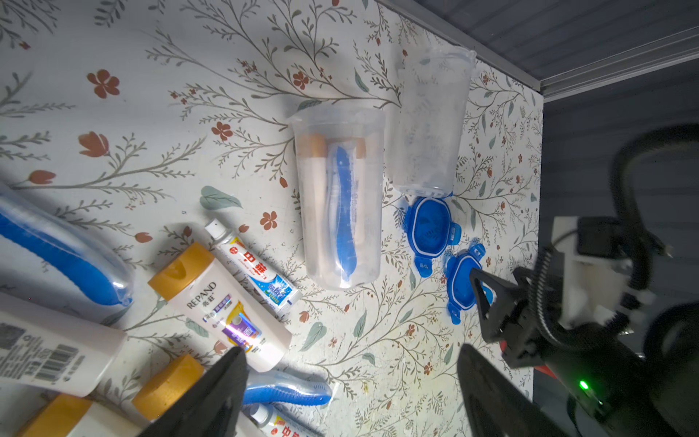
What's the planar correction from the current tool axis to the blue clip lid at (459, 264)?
It's 17.7 centimetres right and 14.8 centimetres down in the gripper's frame.
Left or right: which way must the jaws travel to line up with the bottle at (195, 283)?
Confirmed: left.
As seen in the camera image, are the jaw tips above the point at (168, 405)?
Yes.
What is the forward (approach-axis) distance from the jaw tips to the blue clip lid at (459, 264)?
Around 25.2 centimetres to go.
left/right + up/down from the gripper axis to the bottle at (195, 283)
The alignment correction needed for the bottle at (195, 283) in gripper coordinates is 11.2 centimetres left and 3.3 centimetres down.
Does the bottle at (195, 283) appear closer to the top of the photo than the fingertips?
Yes.
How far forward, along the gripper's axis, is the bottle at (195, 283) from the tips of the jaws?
Still 7.8 centimetres.
